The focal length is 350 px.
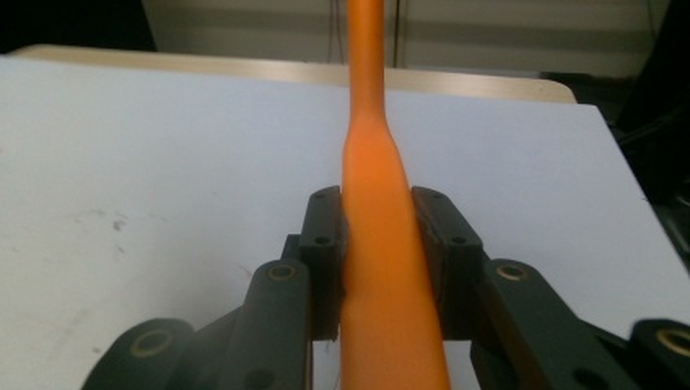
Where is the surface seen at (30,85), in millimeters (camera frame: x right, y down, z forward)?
(-363, -128, 406)

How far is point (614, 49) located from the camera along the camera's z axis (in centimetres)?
122.1

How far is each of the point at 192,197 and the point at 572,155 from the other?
27.7 cm

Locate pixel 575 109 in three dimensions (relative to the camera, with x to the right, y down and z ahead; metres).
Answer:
(0.205, -0.076, 0.309)

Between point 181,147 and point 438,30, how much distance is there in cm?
127.4

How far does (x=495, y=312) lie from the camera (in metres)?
0.064

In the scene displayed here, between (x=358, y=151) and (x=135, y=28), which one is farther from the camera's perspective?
(x=135, y=28)

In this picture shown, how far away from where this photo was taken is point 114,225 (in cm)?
22.8

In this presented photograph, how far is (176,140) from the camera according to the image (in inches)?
11.86

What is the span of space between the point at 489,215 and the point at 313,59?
138.5cm

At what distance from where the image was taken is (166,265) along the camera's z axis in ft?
0.663

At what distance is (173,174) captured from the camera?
26.5cm

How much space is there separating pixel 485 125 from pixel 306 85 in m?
0.185

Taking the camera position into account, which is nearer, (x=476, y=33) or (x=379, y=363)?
(x=379, y=363)

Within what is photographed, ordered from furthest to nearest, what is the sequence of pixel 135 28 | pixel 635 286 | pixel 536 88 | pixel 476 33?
pixel 476 33 → pixel 135 28 → pixel 536 88 → pixel 635 286

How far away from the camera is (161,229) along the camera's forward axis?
0.733 feet

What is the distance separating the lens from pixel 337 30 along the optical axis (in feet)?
4.467

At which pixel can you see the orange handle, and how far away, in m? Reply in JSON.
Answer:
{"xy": [378, 244], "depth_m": 0.091}
